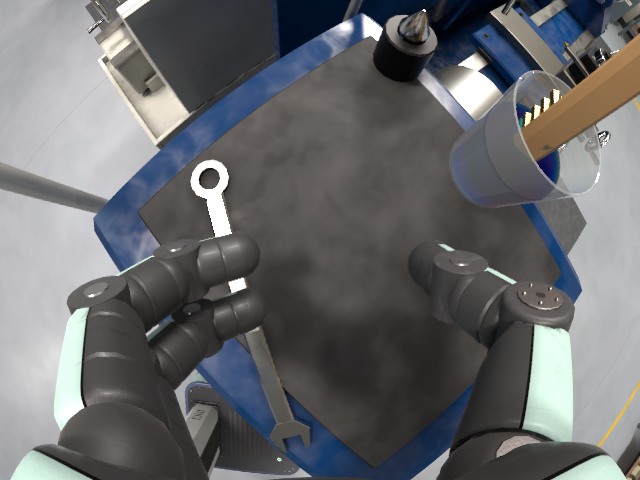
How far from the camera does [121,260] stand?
9.02 inches

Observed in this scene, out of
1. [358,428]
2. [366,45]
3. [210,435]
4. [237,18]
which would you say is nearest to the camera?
[358,428]

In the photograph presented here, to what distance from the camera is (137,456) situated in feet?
0.113

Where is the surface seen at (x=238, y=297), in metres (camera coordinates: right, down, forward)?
(-0.038, 0.027, 0.141)

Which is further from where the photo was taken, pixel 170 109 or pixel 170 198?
pixel 170 109

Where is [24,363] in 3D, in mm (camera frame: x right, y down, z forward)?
(-2047, 855, 1345)

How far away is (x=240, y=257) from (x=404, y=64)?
207 millimetres

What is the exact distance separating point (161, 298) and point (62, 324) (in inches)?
81.06

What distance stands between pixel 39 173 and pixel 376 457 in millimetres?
2339

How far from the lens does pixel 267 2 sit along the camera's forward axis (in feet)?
2.114

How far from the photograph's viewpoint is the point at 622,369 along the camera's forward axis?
5.512 feet

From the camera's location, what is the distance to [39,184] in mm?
213

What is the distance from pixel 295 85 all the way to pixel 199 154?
10.0cm

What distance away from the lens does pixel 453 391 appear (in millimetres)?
239

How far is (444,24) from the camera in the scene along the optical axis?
93.3cm

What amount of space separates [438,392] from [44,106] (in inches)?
103.70

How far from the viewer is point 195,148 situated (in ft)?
0.786

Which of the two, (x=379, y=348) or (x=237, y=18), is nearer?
(x=379, y=348)

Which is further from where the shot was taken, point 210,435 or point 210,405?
point 210,405

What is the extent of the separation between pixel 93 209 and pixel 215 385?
268 millimetres

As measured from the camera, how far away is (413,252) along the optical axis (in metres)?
0.146

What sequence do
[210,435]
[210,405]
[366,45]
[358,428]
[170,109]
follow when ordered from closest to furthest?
[358,428] → [366,45] → [170,109] → [210,435] → [210,405]

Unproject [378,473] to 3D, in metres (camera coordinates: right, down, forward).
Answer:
(0.055, 0.220, 0.233)
